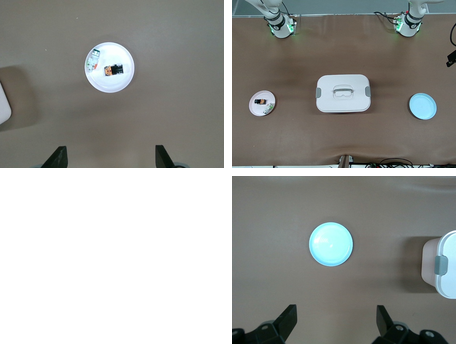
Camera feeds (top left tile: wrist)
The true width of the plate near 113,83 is 18.3 centimeters.
